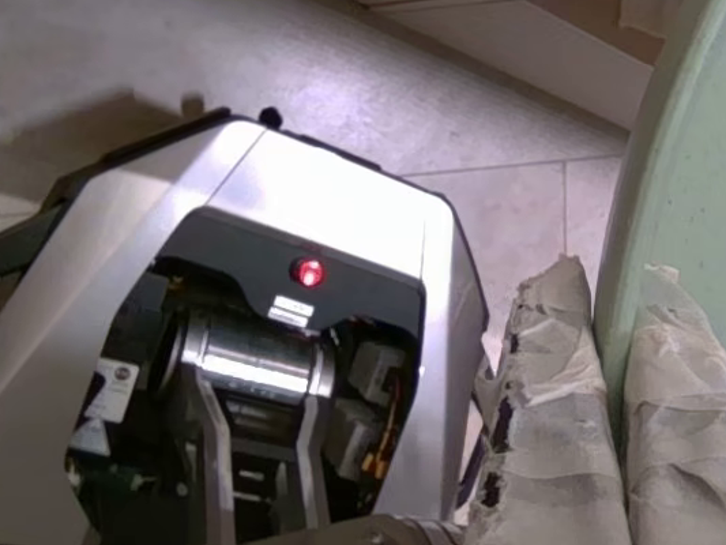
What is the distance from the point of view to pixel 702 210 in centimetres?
13.5

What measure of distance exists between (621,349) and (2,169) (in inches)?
40.47

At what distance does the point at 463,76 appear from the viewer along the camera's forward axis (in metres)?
1.172

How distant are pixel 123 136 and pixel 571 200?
0.592m

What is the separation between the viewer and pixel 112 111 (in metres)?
1.068

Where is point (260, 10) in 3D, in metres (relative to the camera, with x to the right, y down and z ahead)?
(-0.109, -0.299, 1.087)

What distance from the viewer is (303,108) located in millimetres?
1125

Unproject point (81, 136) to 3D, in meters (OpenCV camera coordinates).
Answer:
(-0.300, -0.146, 1.065)

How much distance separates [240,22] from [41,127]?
24.5 centimetres

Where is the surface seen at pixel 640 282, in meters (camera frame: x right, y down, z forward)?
(0.038, 0.001, 0.118)

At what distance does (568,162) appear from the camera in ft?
4.082

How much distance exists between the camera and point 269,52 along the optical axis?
1101 millimetres

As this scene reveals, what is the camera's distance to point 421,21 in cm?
99.0

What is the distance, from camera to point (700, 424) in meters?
0.098

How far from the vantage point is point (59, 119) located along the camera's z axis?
1056 mm
